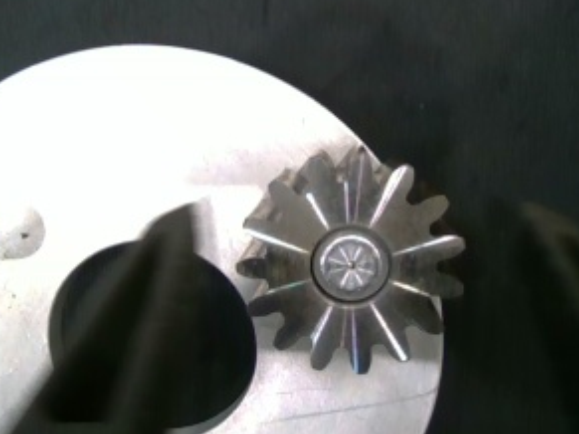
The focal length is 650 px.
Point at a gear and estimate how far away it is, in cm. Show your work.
Location: (343, 255)
Endpoints: (257, 209), (436, 309)
Apparent size = sqrt((436 - 257)^2 + (309 - 209)^2) = 205 px
Physical size ≈ 3.8 cm
Depth = focal length * physical size / apparent size = 650 * 3.8 / 205 = 12.0 cm
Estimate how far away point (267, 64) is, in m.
0.146
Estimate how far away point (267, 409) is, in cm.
15.4
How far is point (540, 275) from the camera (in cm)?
10.8
